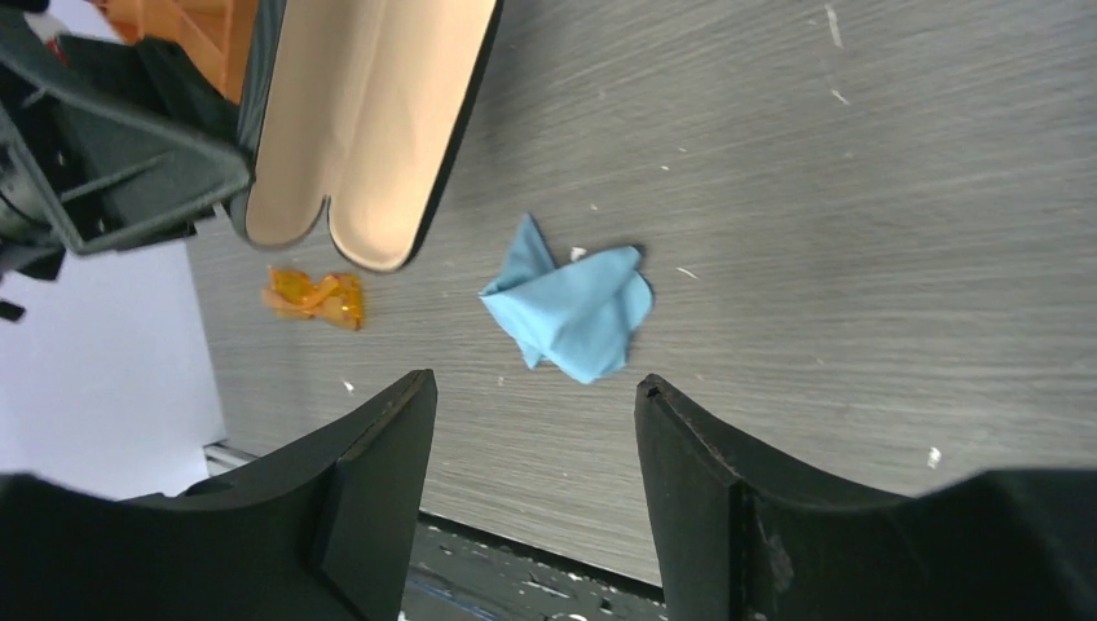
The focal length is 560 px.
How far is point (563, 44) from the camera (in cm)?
28.7
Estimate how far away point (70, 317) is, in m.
0.652
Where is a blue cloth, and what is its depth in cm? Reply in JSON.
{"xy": [573, 309], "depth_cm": 27.8}
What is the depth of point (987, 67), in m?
0.185
